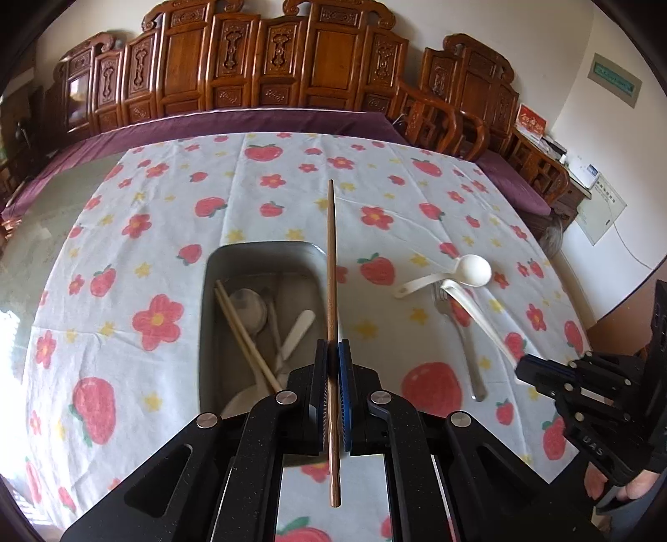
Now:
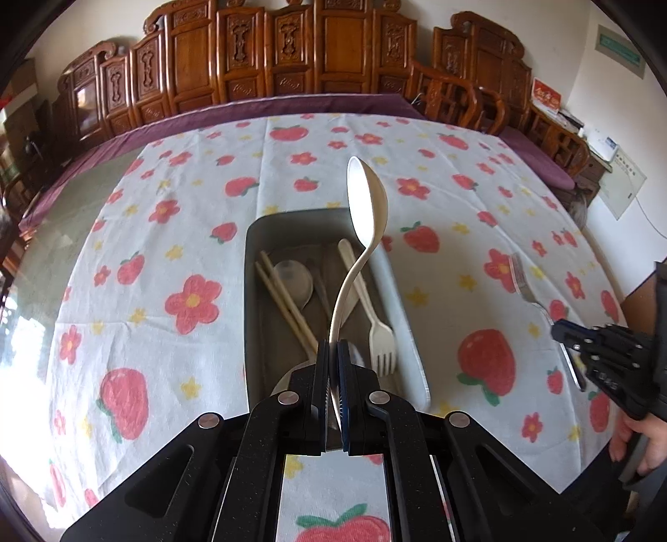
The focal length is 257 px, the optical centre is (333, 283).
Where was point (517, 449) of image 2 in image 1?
hidden
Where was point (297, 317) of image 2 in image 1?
[248, 345]
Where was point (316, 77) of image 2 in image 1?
[301, 90]
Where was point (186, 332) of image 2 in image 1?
[150, 349]
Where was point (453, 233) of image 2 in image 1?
[411, 265]
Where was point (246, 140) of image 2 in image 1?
[221, 156]
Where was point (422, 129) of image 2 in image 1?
[396, 154]
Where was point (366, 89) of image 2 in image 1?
[350, 106]
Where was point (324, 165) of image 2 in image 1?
[291, 189]
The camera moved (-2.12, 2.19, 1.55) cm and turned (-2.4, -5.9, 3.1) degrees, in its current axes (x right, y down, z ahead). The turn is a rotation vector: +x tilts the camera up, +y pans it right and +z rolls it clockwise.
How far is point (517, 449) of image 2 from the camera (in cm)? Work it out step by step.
Match in image 1: hidden, so can't triangulate
Depth by eye ≈ 17.0 cm
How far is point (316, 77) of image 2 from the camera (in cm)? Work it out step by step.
Match in image 1: (301, 90)
Lens distortion: too large to triangulate
Depth by eye ≈ 88.3 cm
